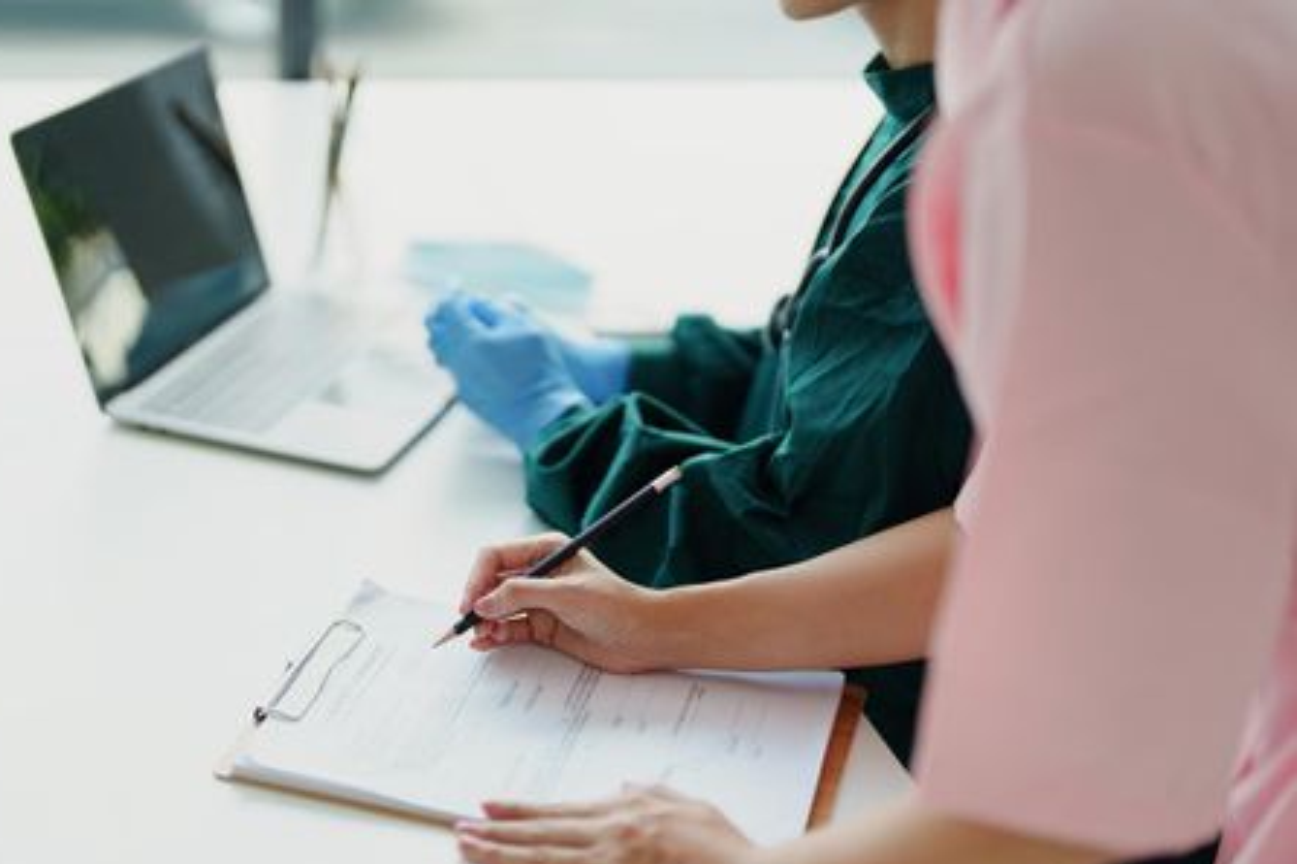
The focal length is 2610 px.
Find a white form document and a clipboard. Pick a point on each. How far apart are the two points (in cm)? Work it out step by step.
White form document: pixel (530, 728), depth ≈ 130.6 cm
Clipboard: pixel (356, 656), depth ≈ 136.0 cm
Offset in the image plane ≈ 9.7 cm
Depth offset = 136.0 - 130.6 = 5.4 cm
Straight-line distance = √(offset in the image plane² + depth offset²) = √(9.7² + 5.4²) = 11.1 cm
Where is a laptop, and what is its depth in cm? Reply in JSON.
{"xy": [210, 289], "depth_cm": 175.1}
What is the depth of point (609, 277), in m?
1.968
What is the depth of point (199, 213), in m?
1.743
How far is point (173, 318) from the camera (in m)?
1.698
